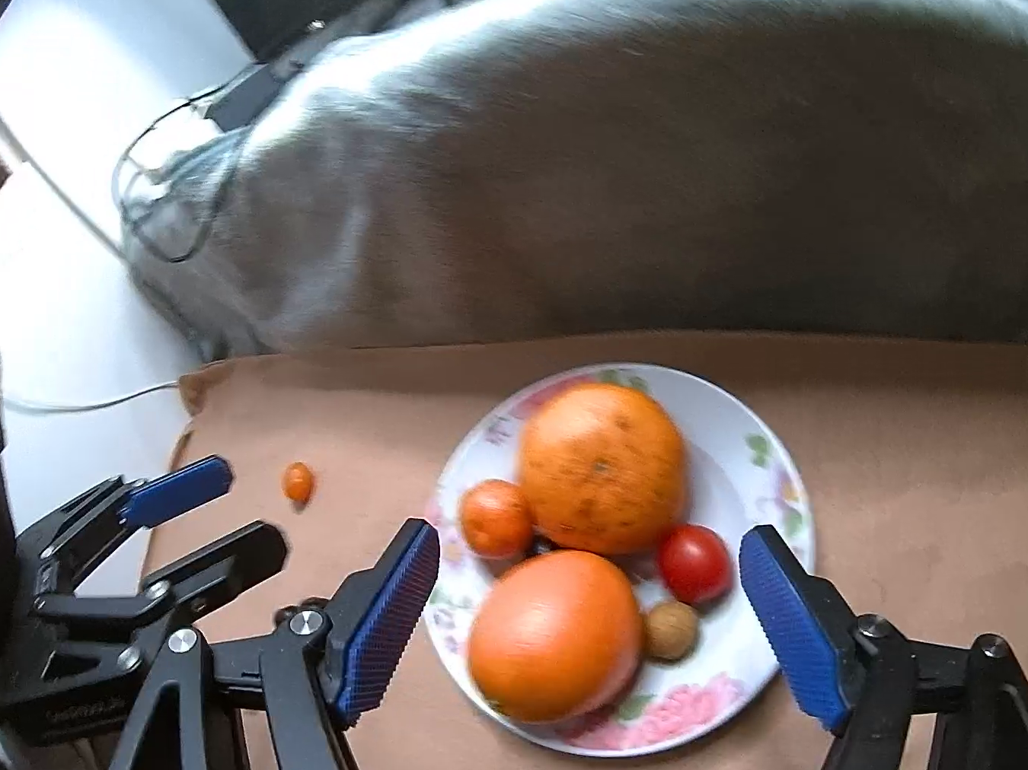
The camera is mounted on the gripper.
From the camera's view, the space between the red tomato at pixel [695, 562] and the small mandarin at pixel [496, 519] lies on which side of the red tomato at pixel [695, 562], left or right? Left
To set a sponge in the same half of the image as the part of the floral plate at pixel [766, 473], should the robot put it in the right or left half? Right
Nudge the small mandarin at pixel [496, 519] a little rightward in the picture: are the walnut and the small mandarin at pixel [496, 519] then closer together or further apart? Closer together
